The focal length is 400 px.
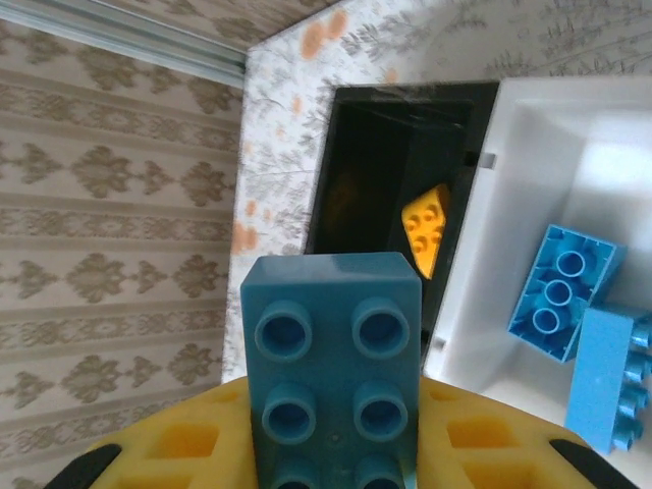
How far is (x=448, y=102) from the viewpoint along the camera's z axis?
19.4 centimetres

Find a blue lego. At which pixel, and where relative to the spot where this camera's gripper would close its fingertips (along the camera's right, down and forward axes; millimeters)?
(335,367), offset (0, -13, -21)

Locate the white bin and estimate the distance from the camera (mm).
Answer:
(551,132), 183 mm

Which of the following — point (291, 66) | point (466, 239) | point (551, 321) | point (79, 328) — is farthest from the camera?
point (79, 328)

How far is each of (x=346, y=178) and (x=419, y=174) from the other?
5.9cm

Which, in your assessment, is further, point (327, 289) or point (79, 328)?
point (79, 328)

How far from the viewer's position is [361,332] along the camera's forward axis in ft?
0.23

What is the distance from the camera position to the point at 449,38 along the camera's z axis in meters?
0.28

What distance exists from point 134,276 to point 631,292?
0.56 m

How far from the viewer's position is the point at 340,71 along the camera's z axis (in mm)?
381

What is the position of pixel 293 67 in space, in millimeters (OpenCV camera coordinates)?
(-39, -198, 445)

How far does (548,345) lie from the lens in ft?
0.68

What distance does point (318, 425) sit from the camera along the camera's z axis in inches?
2.93

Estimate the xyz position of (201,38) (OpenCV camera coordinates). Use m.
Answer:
(-0.175, -0.281, 0.539)

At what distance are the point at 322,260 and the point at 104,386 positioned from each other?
0.60 metres

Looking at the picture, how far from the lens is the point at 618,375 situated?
0.17 meters

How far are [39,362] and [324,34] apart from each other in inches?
20.73

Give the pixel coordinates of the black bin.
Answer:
[382, 153]

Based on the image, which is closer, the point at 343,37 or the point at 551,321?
the point at 551,321

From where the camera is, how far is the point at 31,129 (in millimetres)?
468
